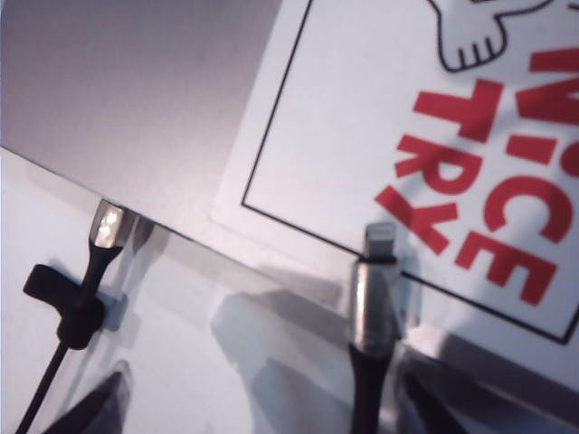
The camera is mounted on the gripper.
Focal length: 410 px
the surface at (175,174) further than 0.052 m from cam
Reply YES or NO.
YES
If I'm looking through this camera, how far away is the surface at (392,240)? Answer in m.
Estimated at 0.081 m.
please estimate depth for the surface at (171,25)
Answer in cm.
I'd say 12.3 cm.
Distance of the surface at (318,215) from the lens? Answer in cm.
9.7 cm from the camera.
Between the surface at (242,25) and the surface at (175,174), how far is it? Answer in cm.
About 4.5 cm apart.
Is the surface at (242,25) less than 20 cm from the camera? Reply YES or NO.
YES
